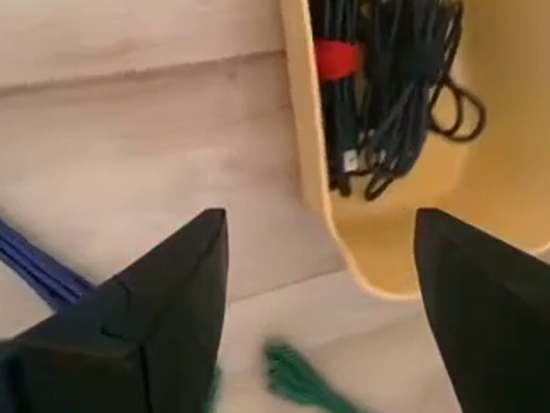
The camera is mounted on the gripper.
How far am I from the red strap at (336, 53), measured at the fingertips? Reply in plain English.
I estimate 18.7 centimetres.
